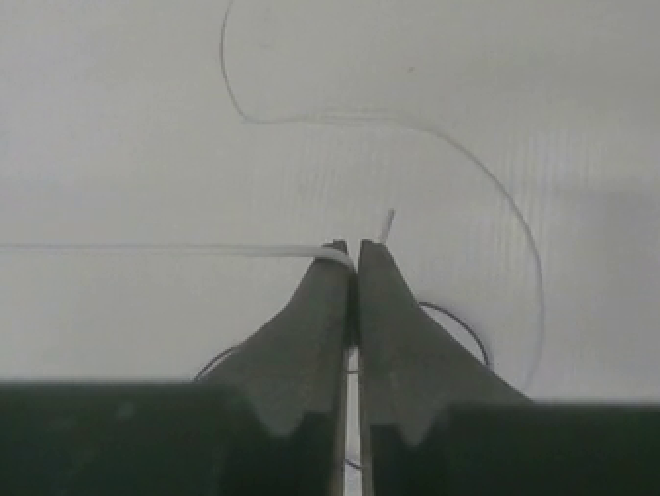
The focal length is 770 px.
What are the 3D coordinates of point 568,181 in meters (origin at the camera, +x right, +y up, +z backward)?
(0.113, 0.032, -0.354)

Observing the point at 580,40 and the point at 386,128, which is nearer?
the point at 580,40

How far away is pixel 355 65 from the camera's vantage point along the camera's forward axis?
392 mm

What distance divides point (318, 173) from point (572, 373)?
0.161m

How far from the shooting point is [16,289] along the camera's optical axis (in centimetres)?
49.3

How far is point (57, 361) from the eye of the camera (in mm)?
483

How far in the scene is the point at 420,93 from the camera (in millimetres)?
380

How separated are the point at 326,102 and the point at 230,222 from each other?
86mm

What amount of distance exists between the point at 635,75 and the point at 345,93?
5.65 inches

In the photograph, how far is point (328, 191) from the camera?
1.323ft

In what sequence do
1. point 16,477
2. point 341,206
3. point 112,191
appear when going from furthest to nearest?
point 112,191, point 341,206, point 16,477

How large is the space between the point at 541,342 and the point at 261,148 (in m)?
0.178

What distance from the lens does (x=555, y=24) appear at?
0.351 metres

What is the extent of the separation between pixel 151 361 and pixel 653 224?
28.4 cm

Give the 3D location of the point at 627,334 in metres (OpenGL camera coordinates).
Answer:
(0.136, -0.039, -0.349)

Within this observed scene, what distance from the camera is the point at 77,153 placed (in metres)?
0.467

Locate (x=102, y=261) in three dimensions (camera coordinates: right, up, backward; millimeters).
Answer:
(-135, -7, -465)

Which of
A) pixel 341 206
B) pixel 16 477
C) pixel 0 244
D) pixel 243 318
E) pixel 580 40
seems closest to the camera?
pixel 16 477

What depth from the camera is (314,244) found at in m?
0.409

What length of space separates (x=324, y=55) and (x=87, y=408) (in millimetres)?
380

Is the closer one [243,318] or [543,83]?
[543,83]

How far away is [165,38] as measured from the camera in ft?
1.435

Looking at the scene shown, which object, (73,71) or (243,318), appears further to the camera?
(73,71)
